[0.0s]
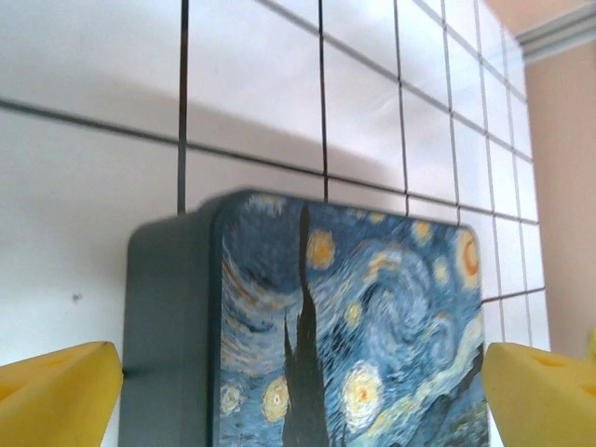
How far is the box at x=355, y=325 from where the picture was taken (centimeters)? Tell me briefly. Approximately 13 cm.
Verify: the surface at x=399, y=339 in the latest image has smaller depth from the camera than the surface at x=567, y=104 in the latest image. yes
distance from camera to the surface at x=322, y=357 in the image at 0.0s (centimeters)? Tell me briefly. Roughly 12 cm.
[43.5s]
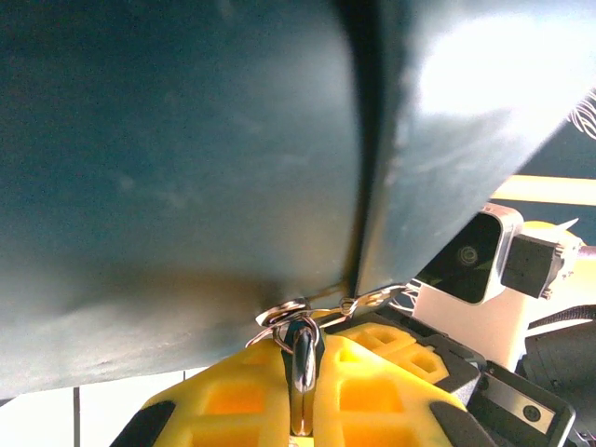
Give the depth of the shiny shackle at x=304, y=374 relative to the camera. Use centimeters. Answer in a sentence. I'd say 7 cm.
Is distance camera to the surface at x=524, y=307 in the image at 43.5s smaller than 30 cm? yes
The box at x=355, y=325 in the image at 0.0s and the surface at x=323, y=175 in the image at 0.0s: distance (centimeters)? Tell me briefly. Around 13 cm, point to point.
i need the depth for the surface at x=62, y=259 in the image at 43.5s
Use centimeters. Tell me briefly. Depth: 4 cm.
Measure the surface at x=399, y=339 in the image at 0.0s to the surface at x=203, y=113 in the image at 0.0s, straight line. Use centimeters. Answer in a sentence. The distance is about 14 cm.
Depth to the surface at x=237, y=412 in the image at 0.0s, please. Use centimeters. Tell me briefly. 9 cm or so.
